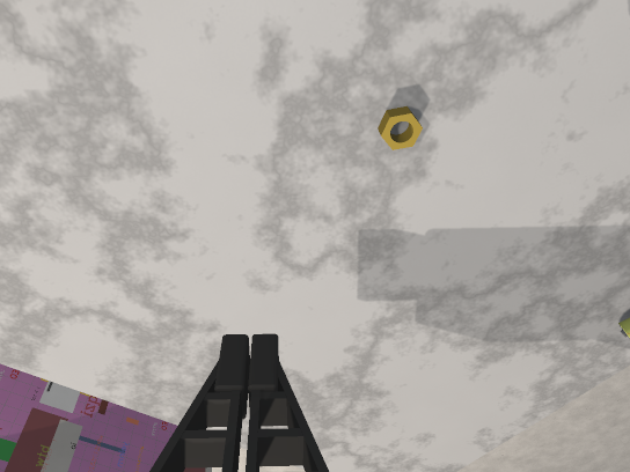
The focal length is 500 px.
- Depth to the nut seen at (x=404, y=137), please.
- 179 mm
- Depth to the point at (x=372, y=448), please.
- 307 mm
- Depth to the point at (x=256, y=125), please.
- 175 mm
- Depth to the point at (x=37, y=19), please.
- 149 mm
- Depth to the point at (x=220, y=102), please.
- 169 mm
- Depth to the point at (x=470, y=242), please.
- 216 mm
